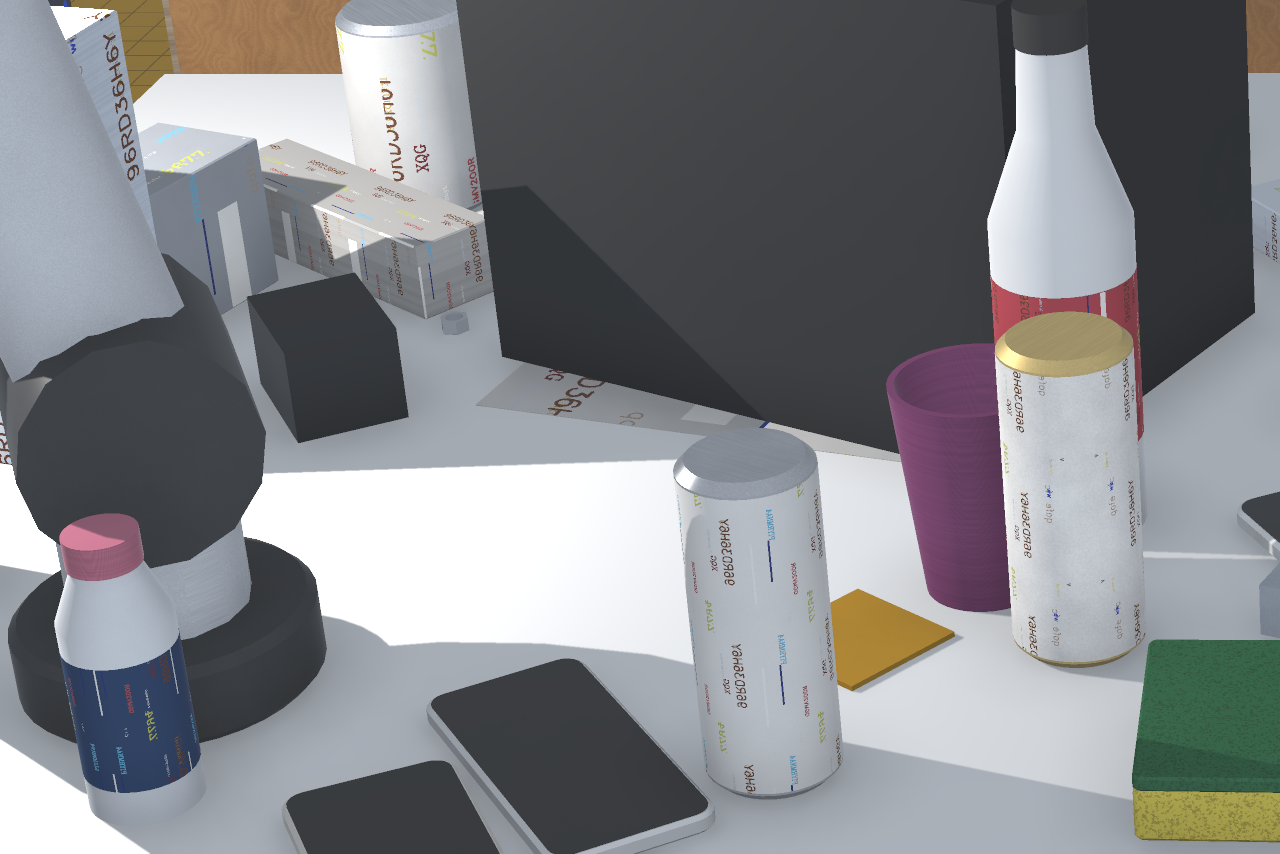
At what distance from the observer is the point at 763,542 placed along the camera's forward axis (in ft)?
4.28

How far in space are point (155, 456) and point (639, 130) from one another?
334 mm

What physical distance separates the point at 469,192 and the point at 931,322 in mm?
418

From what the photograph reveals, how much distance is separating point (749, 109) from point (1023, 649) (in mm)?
292

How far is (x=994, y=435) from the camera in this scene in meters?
1.42

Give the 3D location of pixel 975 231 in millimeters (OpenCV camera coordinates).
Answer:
(142, -83, 1526)

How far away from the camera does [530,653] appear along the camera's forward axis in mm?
1476

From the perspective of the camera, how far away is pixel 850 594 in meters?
1.49

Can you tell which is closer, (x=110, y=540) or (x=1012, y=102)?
(x=110, y=540)

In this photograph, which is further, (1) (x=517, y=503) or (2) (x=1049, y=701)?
(1) (x=517, y=503)

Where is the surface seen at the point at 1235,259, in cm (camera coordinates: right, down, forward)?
(27.7, -7.8, 167.7)

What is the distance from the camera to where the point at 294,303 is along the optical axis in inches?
67.38

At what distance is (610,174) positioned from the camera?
1.65 metres

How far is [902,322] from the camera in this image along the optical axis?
1.57 m

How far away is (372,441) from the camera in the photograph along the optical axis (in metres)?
1.67

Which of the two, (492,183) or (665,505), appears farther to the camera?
(492,183)

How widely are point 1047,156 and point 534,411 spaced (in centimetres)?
33.4
